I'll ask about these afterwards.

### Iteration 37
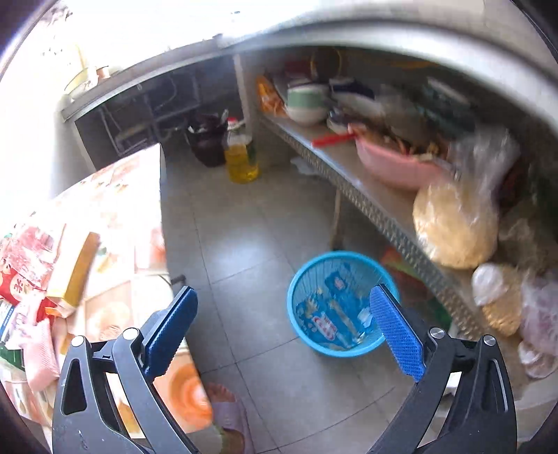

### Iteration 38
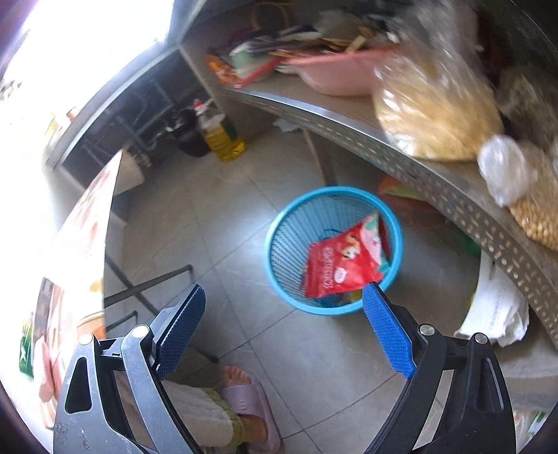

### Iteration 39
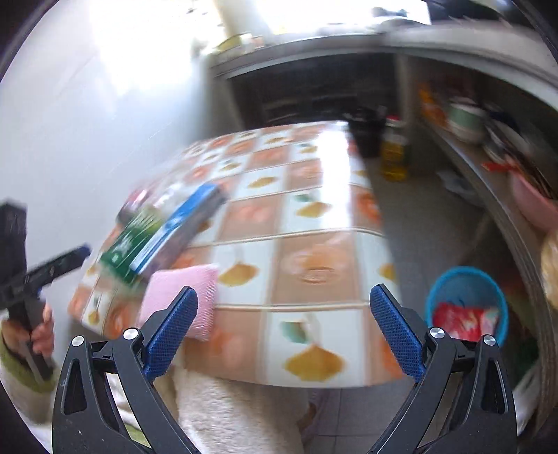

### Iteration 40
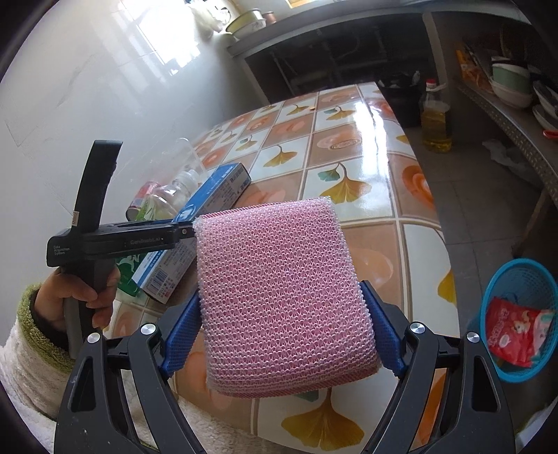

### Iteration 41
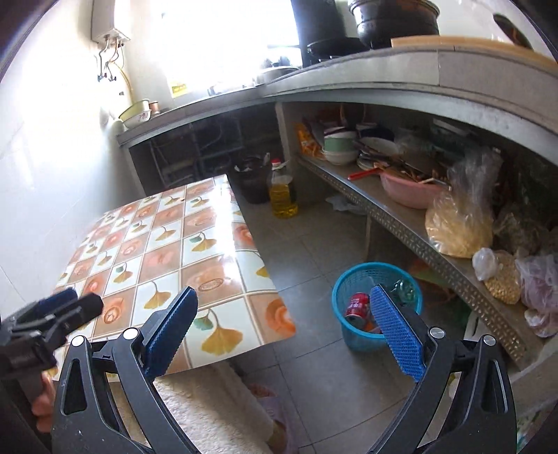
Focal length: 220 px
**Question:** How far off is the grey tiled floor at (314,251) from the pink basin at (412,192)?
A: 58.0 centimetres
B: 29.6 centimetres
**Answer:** A

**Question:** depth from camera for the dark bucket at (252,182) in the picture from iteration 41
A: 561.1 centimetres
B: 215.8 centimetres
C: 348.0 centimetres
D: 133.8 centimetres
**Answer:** D

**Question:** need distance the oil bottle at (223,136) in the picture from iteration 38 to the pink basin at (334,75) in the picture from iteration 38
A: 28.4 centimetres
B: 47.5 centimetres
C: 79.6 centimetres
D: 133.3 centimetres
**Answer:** C

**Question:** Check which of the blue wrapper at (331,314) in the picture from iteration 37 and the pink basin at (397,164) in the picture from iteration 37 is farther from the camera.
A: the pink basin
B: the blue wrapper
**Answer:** B

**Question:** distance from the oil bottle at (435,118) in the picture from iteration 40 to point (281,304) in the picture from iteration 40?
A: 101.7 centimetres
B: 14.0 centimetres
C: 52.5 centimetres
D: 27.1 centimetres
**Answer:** A

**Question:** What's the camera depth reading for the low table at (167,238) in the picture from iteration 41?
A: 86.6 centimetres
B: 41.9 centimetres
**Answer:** B

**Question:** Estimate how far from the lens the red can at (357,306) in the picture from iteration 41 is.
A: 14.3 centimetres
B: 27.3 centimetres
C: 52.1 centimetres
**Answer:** C

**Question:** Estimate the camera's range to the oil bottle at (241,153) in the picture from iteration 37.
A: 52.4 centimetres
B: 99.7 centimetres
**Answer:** B

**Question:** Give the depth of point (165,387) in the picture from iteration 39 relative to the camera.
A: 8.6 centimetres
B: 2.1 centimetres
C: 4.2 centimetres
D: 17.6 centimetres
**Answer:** D

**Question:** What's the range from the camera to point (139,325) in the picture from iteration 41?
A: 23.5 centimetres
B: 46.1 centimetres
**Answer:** A

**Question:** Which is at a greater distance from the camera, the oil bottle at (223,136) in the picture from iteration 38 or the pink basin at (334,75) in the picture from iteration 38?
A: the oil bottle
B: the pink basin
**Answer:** A

